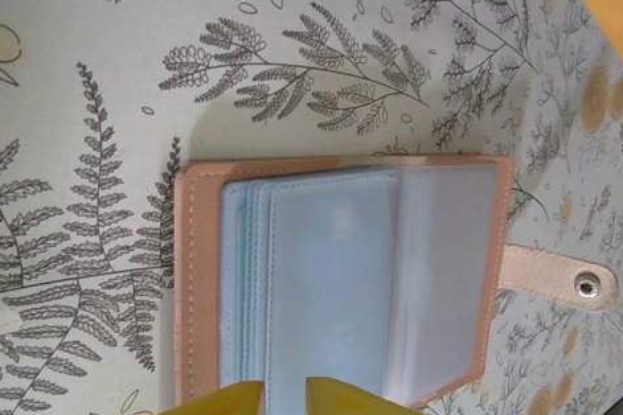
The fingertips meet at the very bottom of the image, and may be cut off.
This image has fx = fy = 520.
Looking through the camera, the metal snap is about 21.8 centimeters away.
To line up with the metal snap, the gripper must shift right.
